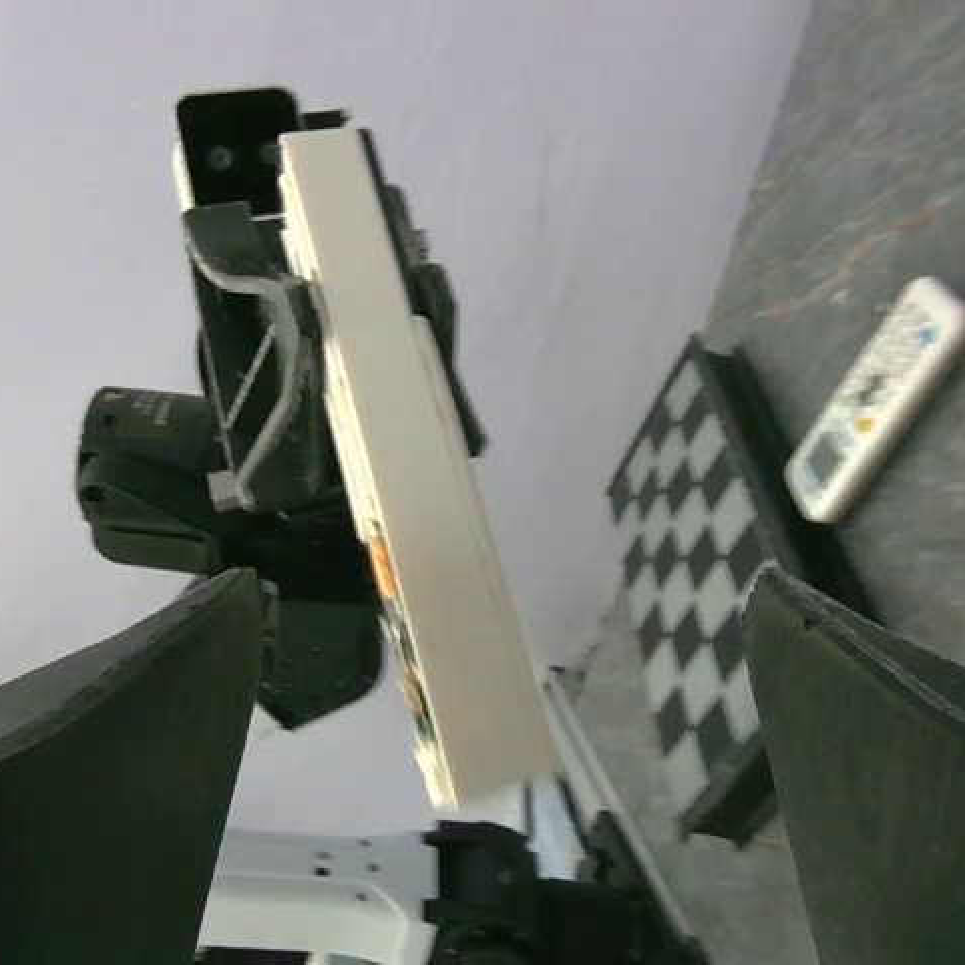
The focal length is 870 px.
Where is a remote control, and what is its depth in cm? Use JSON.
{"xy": [909, 352], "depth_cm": 42.1}
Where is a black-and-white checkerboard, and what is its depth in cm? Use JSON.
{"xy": [702, 537], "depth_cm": 54.3}
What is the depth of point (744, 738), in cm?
44.5
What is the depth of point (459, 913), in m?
0.488
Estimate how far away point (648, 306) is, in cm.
78.3
